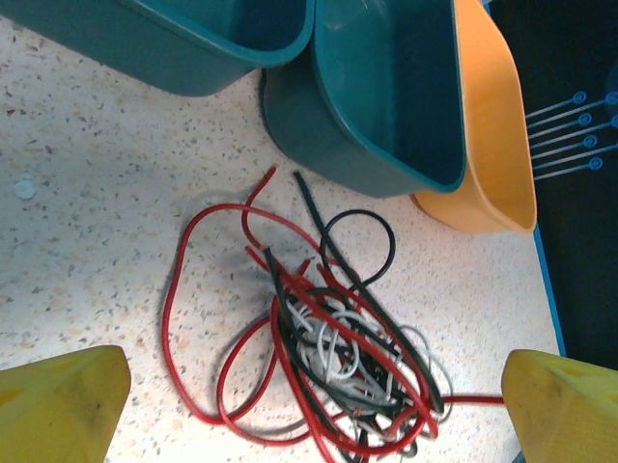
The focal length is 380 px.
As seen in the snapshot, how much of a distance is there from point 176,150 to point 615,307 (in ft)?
2.236

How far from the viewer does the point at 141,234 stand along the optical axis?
17.7 centimetres

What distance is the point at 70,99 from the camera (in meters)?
0.166

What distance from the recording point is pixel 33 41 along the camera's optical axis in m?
0.161

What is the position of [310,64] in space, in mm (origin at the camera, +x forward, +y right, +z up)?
(190, 1, 85)

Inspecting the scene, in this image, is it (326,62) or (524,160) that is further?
(524,160)

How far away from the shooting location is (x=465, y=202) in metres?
0.317

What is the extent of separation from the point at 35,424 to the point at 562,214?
0.732m

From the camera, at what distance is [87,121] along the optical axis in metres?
0.170

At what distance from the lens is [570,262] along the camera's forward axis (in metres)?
0.615

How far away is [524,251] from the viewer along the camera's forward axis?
0.549 m

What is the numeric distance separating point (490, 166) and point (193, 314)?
0.389 m

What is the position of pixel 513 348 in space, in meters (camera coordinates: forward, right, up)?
(0.451, 0.247, -0.143)

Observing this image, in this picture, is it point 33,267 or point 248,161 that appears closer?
point 33,267

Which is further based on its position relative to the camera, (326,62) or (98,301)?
(326,62)

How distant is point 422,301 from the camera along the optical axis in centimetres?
33.3

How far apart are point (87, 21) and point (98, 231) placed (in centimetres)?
8.4

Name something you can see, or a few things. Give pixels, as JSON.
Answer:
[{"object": "white cable", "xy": [333, 347]}, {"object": "red cable", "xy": [177, 280]}, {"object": "black cable", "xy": [393, 242]}]
